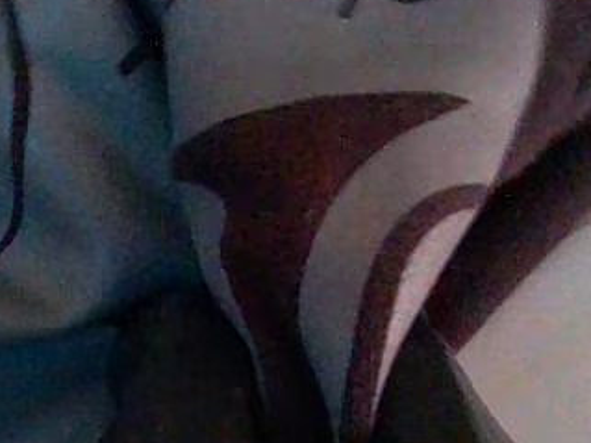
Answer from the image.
> Identify whichever of the surface at (441, 353) and the surface at (12, 265) lies farther from the camera. Tell me briefly.
The surface at (12, 265) is the more distant one.
> How much distance separates the camera from the surface at (323, 6)? Give it in centimeters. Tell me briefly.
Around 8 centimeters.
> is the surface at (375, 286) more distant from the lens than the surface at (36, 210)
No
> what depth is the surface at (360, 128) at
Give it in centimeters. Tell me briefly.
7 centimeters from the camera.
> Need depth of the surface at (491, 128) from the camera. Give it in centimeters. Tell me briefly.
It's roughly 7 centimeters from the lens.
> Report the point-to-point distance between the surface at (36, 210) and the surface at (375, 286). Give it in centimeters. Tell me briefly.
Estimated: 4 centimeters.
